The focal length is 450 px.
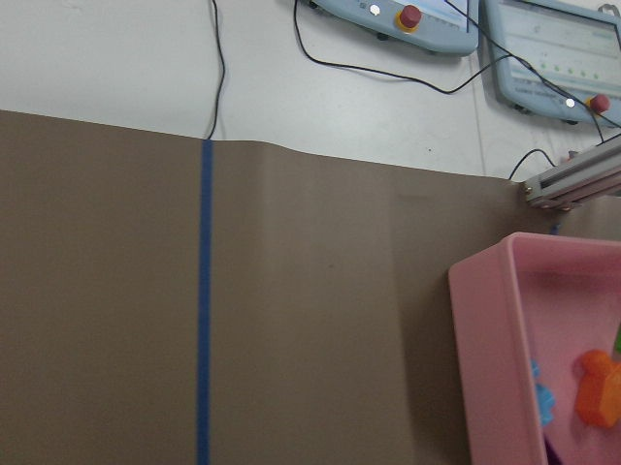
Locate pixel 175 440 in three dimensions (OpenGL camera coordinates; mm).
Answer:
(-106, -161, -352)

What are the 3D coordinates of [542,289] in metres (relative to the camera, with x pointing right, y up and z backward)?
(0.245, -0.057, -0.477)

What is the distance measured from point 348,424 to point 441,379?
0.102m

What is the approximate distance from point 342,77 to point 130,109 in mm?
285

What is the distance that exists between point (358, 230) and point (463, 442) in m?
0.219

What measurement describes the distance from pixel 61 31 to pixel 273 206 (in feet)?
1.148

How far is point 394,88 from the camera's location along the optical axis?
2.124ft

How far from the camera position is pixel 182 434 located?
0.355 meters

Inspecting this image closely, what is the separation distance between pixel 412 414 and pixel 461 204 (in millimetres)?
222

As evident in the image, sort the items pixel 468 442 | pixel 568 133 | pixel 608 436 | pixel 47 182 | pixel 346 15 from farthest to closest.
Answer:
pixel 568 133, pixel 346 15, pixel 608 436, pixel 468 442, pixel 47 182

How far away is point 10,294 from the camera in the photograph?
1.155ft

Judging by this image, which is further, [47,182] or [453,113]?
[453,113]

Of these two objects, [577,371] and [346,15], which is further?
[346,15]

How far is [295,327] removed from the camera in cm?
40.2

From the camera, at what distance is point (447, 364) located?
0.434 meters

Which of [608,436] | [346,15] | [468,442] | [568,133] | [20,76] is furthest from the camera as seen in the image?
[568,133]

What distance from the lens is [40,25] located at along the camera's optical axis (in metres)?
0.529

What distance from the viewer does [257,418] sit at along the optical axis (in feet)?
1.218

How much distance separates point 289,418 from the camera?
1.239ft

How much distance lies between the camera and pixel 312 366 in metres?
0.395

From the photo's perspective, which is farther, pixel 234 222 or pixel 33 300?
pixel 234 222

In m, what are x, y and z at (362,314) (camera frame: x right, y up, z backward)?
(0.048, -0.074, -0.421)

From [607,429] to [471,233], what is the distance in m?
0.236
